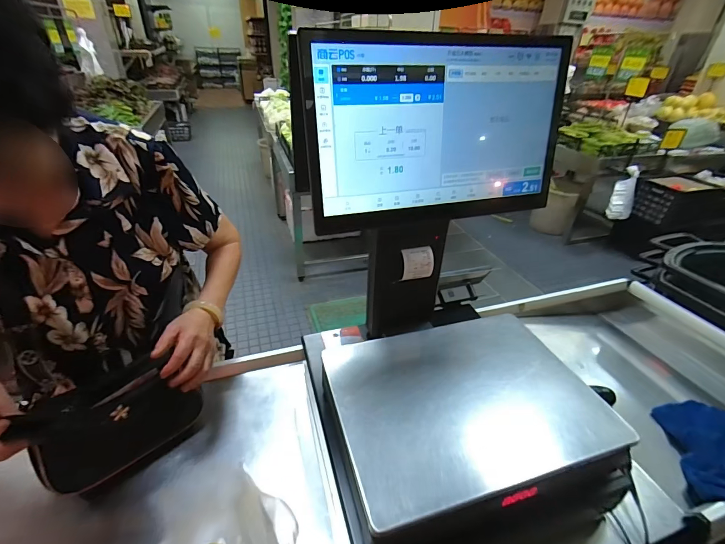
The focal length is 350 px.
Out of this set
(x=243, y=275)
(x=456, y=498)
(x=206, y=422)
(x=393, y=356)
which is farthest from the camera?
(x=243, y=275)

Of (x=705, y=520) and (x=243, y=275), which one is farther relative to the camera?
(x=243, y=275)

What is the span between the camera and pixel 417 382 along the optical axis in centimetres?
54.4

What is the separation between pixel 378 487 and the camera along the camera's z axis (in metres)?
0.406

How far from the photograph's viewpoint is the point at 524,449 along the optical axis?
460 mm

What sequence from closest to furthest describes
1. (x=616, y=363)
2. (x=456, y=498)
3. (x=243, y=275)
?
(x=456, y=498)
(x=616, y=363)
(x=243, y=275)

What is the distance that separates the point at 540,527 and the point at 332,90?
708mm

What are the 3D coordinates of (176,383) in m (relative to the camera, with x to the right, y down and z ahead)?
(-0.300, 0.180, 0.567)

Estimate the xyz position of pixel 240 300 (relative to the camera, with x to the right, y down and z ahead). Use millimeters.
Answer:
(-845, 194, 2429)

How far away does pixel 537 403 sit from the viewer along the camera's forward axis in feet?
1.696

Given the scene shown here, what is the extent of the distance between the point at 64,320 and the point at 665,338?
1.467 m

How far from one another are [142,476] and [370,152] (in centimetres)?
63.6

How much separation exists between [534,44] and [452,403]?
50.6 cm

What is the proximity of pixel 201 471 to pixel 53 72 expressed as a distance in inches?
23.67

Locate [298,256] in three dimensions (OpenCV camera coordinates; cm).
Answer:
(-46.6, -11.6, 257.8)

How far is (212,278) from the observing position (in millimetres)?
711

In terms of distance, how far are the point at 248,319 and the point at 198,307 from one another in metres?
1.663

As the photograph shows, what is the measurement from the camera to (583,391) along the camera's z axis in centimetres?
53.3

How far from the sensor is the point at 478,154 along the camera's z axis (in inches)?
19.70

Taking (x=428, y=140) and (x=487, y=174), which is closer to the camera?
(x=428, y=140)

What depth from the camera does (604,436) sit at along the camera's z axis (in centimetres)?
47.4

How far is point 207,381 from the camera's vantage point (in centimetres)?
74.2

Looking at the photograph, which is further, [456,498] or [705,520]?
[705,520]
